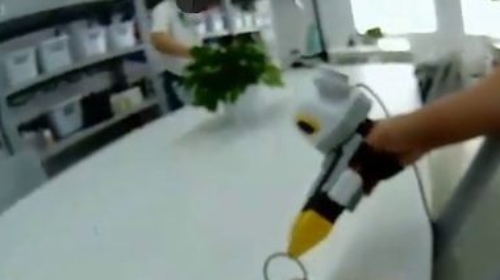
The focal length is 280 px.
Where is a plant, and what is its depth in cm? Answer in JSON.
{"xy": [225, 69], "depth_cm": 84.8}
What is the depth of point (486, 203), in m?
0.26
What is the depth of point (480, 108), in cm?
23.5
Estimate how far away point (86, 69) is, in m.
2.18
